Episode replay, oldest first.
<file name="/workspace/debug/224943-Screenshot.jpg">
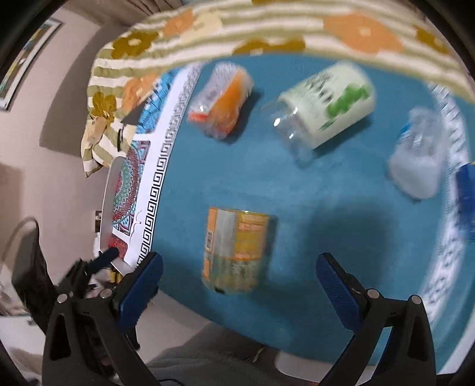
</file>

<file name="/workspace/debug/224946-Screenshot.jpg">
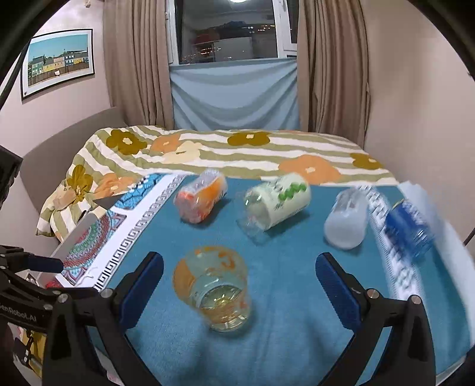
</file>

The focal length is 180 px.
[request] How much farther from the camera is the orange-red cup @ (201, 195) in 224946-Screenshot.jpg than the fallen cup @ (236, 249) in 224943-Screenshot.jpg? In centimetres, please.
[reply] 12.3 cm
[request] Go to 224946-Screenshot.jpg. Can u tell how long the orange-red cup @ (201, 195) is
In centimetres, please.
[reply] 10.1 cm
